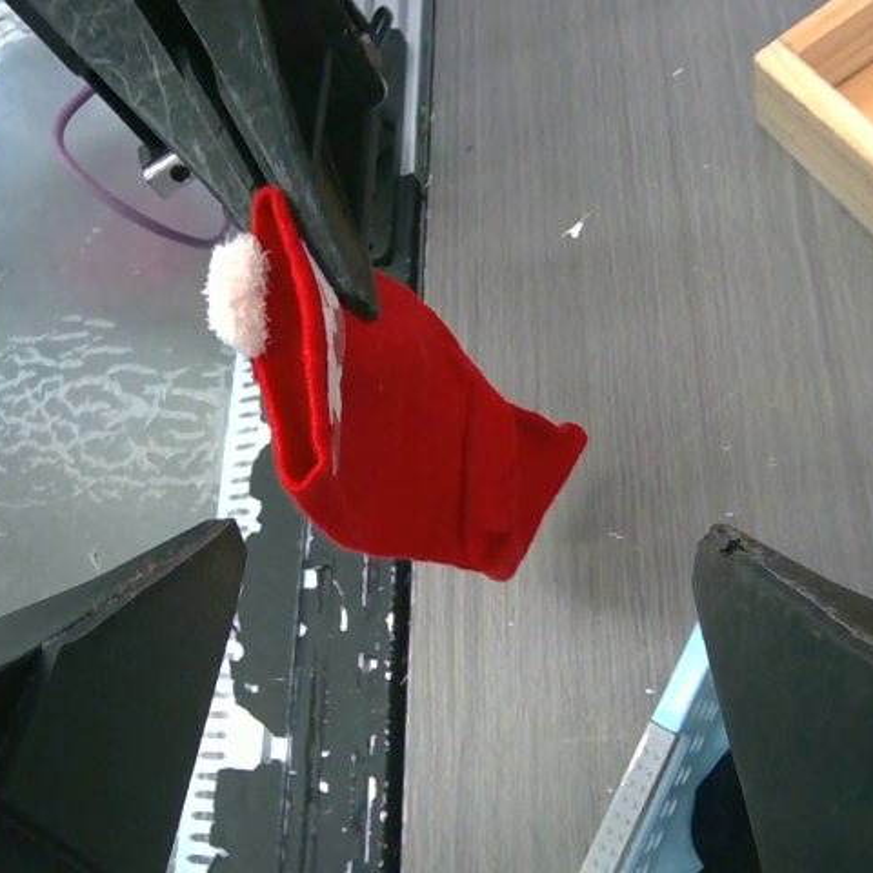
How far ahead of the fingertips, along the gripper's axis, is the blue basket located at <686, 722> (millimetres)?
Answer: ~27 millimetres
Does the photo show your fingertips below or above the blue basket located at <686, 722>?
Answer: above
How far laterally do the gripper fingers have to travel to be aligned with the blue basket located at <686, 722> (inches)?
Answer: 3.2 inches to the right
